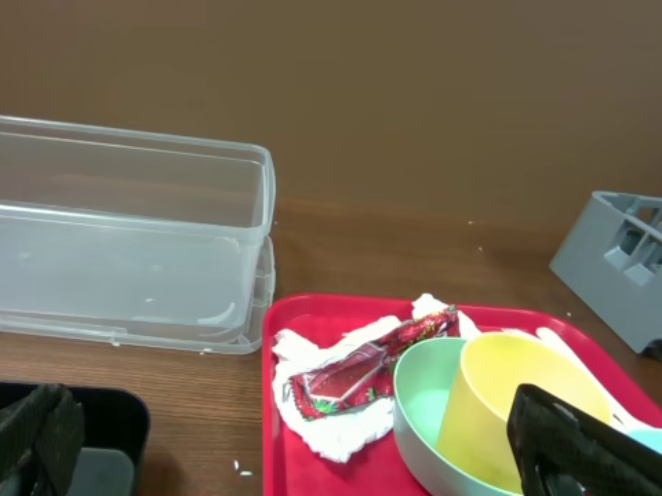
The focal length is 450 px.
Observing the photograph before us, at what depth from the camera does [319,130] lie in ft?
1.886

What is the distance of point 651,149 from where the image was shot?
2.122 ft

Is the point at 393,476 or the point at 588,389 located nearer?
the point at 588,389

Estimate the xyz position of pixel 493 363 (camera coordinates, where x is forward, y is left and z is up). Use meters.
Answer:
(0.269, -0.094, -0.067)

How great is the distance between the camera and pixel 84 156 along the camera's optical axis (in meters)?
0.418

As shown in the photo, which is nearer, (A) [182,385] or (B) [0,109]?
(A) [182,385]

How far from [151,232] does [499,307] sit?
12.72 inches

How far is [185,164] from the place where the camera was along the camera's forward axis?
0.434 meters

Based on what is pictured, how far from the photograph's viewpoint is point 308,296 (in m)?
0.397

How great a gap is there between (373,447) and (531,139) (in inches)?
19.25

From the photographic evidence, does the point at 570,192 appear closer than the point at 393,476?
No

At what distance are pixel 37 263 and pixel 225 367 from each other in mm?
156

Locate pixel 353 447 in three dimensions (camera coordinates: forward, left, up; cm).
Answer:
(27.7, -1.4, -12.3)

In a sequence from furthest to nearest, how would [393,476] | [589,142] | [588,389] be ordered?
1. [589,142]
2. [393,476]
3. [588,389]

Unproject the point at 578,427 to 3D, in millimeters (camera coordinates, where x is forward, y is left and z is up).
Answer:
(75, -40, -29)

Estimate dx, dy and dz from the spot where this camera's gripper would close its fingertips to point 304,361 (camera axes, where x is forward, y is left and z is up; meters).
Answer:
(0.223, 0.011, -0.047)

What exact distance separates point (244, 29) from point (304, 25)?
6.8 cm

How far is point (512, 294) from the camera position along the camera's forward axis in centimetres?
49.7

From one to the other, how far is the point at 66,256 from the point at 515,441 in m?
0.310

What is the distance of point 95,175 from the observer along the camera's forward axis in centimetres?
42.9

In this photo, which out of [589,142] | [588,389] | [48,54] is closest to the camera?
[588,389]

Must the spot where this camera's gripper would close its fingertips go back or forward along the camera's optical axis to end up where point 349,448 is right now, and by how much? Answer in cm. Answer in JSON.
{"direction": "forward", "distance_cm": 18.1}

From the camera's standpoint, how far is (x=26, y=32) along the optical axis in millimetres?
476

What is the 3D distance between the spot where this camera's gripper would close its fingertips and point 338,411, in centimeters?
21.9

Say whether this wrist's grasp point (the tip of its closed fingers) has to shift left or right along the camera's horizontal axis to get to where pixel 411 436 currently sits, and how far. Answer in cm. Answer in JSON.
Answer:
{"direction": "right", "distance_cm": 5.4}

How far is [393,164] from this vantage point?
2.002 feet

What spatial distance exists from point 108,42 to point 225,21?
5.41 inches
